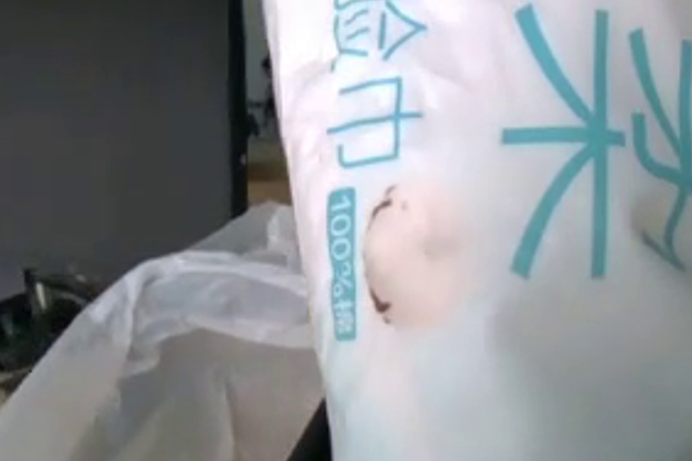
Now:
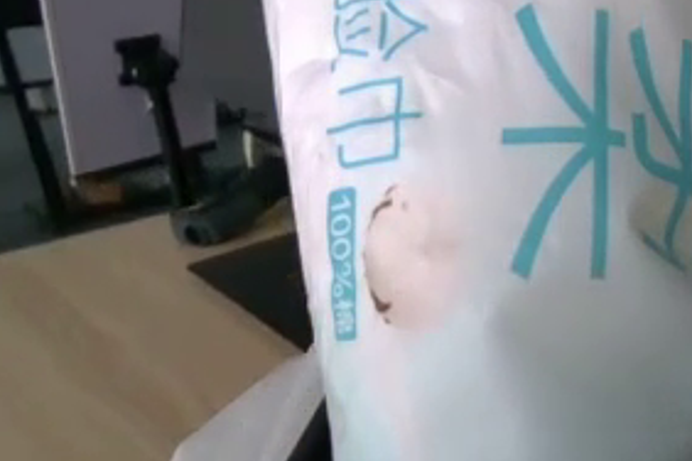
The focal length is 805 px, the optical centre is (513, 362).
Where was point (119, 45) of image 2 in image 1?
out of view
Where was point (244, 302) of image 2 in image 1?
hidden
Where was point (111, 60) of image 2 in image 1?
out of view
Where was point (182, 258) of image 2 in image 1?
out of view
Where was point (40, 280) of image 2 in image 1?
out of view
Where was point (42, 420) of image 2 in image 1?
out of view
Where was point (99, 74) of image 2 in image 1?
out of view
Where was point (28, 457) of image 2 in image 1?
out of view
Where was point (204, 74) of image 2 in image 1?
out of view
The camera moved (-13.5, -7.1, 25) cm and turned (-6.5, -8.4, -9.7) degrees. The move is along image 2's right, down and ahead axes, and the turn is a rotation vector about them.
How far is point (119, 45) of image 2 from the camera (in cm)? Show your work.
In image 1: out of view, so can't triangulate
Depth by eye ~ 86.8 cm
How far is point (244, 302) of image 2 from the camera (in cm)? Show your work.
In image 1: hidden, so can't triangulate
Depth by eye ~ 49.1 cm
